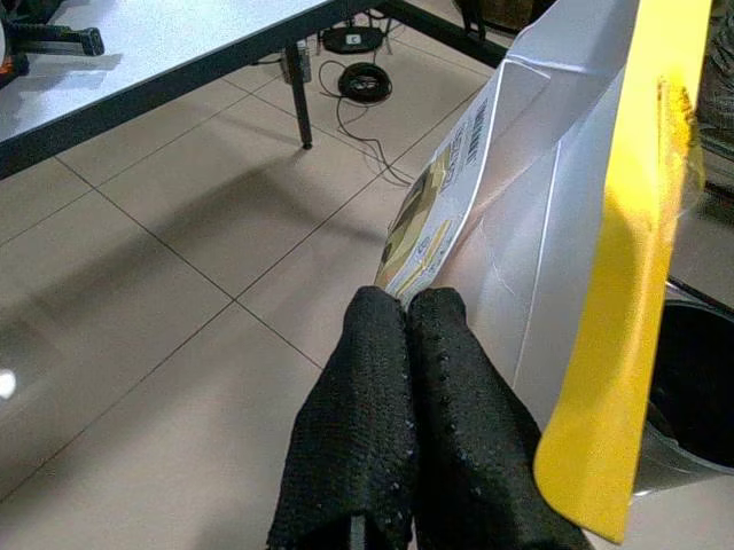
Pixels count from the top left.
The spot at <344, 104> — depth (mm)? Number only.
1345
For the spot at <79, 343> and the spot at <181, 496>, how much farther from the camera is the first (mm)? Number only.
147
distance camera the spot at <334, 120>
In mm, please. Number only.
1304
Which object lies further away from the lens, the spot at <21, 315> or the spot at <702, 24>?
spot at <21, 315>
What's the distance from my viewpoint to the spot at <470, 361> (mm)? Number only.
69
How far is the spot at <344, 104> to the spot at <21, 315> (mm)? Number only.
954
